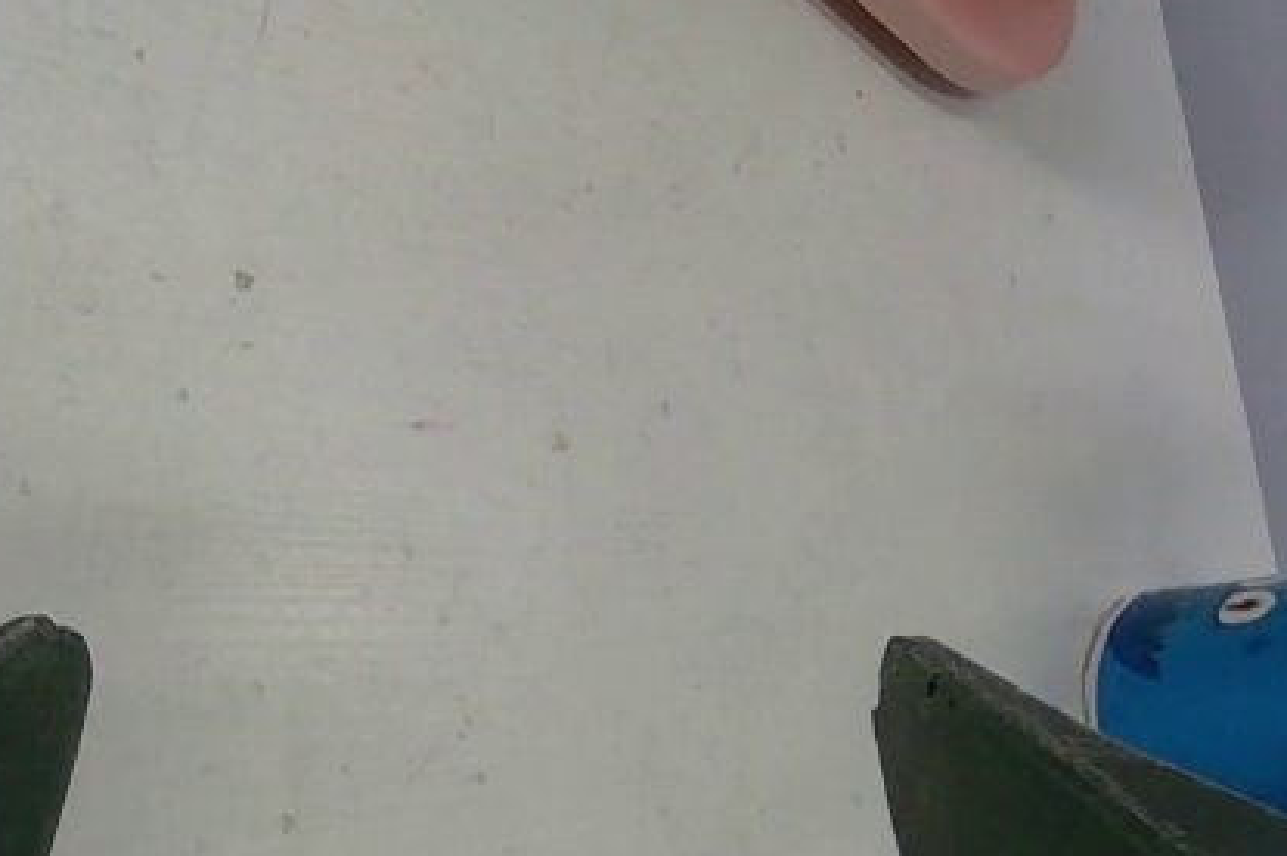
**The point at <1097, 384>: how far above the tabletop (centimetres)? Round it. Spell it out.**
Zero centimetres

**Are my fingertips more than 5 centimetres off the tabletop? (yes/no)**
Yes

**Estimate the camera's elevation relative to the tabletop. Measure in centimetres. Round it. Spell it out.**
Twenty-four centimetres

